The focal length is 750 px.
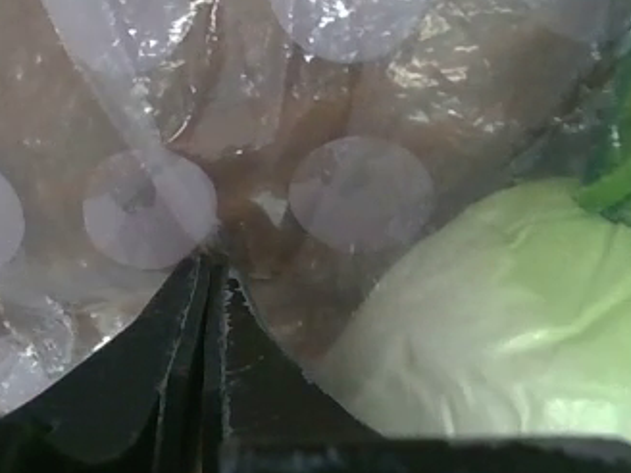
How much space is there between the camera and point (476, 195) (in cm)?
12.7

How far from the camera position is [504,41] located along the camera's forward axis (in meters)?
0.12

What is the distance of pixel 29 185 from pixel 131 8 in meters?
0.04

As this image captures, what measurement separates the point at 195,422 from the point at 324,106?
0.203 ft

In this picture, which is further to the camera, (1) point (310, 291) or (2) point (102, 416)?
(1) point (310, 291)

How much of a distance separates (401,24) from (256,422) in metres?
0.07

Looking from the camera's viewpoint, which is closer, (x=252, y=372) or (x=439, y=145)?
(x=252, y=372)

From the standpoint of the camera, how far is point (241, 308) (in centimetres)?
11.7

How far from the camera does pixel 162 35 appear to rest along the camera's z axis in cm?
11.8

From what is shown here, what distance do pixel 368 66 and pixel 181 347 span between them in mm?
52

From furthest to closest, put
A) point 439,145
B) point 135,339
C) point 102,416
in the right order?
point 439,145 → point 135,339 → point 102,416

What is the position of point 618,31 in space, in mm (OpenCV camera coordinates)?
(45, -31, 112)

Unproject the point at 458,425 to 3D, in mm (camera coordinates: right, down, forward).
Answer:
(19, 25, 106)

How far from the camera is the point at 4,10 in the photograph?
0.388 ft

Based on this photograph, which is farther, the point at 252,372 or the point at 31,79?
the point at 31,79

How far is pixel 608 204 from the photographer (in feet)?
0.39

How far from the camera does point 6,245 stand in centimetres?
14.0

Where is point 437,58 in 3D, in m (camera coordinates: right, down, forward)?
(0.019, -0.028, 0.117)

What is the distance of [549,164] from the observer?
12.1cm

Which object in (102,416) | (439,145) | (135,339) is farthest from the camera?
(439,145)

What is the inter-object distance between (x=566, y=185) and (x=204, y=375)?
0.208ft

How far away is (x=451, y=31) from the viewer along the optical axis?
0.376 ft
